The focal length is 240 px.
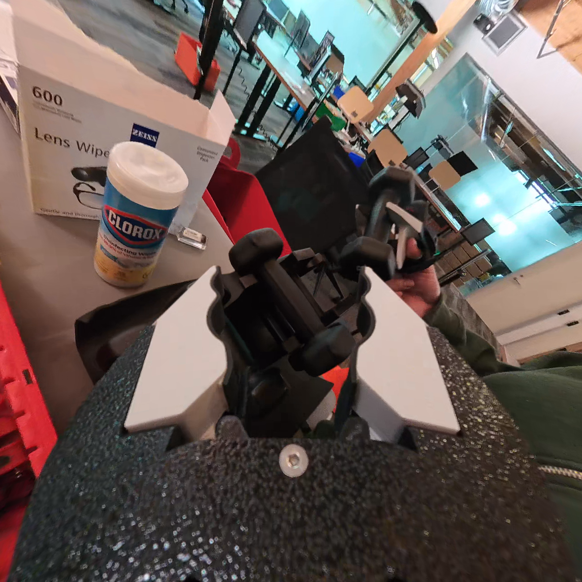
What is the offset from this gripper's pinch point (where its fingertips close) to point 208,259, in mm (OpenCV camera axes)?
(-187, -56, 399)

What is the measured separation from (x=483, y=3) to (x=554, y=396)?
561.9 centimetres

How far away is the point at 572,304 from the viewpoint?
4.376 metres

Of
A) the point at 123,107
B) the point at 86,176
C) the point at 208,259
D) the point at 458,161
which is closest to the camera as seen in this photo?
the point at 123,107

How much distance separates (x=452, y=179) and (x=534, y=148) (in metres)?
2.540

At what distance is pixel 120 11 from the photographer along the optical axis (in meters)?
2.595

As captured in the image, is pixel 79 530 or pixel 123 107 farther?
pixel 123 107

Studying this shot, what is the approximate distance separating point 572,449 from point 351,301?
0.777ft

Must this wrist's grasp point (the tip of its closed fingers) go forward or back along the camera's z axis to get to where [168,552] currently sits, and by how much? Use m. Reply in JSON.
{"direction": "back", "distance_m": 0.113}

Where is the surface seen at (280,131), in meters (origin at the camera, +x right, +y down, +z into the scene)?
(-0.158, -2.419, 3.694)

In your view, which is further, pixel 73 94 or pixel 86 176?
pixel 86 176

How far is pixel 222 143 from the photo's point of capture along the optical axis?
1.369ft

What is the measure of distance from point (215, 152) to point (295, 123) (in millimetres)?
4731

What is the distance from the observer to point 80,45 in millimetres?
315

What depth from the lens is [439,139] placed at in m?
3.024

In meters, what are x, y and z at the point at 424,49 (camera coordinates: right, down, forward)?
(1.941, -3.505, 3.550)

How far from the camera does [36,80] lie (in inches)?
10.44

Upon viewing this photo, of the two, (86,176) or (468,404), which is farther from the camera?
(86,176)

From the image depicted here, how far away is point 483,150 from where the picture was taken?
451.9 cm

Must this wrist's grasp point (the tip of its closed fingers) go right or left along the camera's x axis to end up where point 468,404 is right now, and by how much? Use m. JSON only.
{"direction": "right", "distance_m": 0.047}

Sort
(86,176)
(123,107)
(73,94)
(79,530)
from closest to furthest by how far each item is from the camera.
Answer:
(79,530) → (73,94) → (123,107) → (86,176)

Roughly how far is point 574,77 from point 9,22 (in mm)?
6335

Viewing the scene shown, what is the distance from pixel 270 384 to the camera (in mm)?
240

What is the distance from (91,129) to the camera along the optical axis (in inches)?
12.60

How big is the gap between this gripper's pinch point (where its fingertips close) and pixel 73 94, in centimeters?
35.7

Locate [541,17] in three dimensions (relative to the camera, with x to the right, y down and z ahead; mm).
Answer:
(3736, -4080, 3641)

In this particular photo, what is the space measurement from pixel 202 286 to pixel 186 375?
1.89 inches
